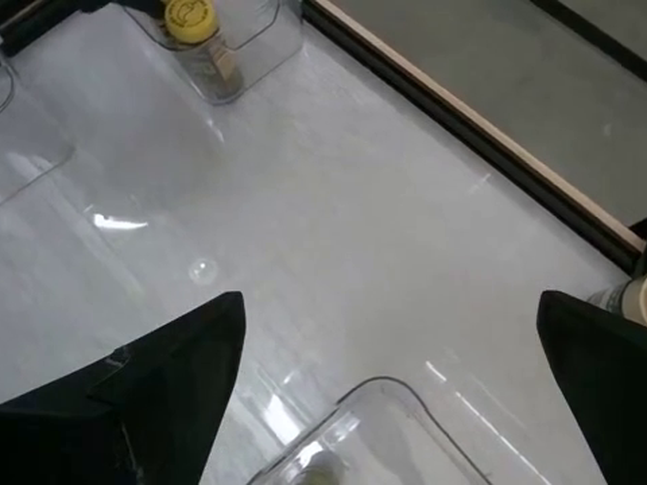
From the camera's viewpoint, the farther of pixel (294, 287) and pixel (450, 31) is pixel (450, 31).
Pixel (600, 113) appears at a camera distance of 53.9 in.
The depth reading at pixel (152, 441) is 2.7 in.
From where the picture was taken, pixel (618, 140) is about 52.7 in away.
